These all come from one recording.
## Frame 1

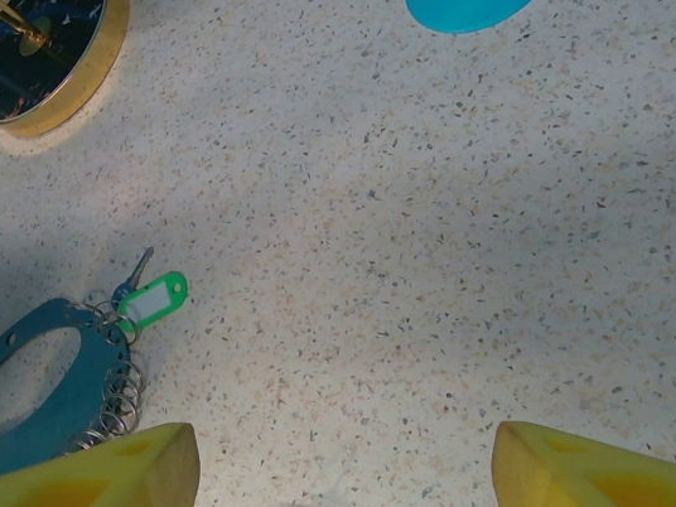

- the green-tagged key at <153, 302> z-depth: 11.0 inches
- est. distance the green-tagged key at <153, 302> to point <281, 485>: 5.0 inches
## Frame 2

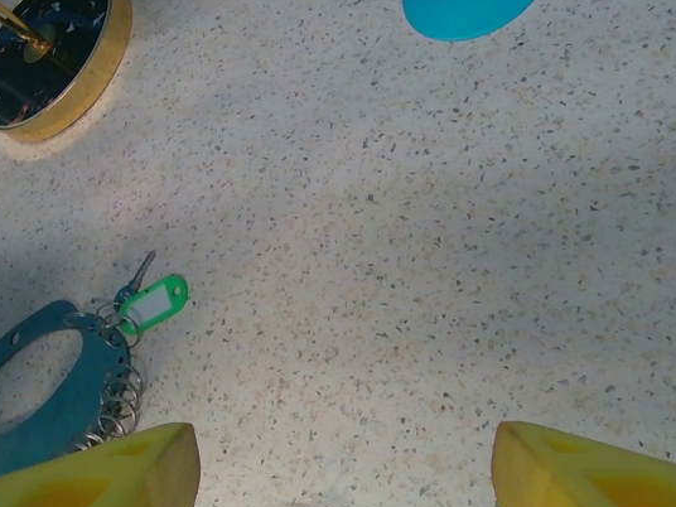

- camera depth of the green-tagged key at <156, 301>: 11.2 inches
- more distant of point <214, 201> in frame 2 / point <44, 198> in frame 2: point <44, 198> in frame 2
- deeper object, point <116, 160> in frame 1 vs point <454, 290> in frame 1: point <116, 160> in frame 1
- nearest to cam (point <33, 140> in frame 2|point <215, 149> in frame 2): point <215, 149> in frame 2
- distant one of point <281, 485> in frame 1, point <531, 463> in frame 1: point <281, 485> in frame 1
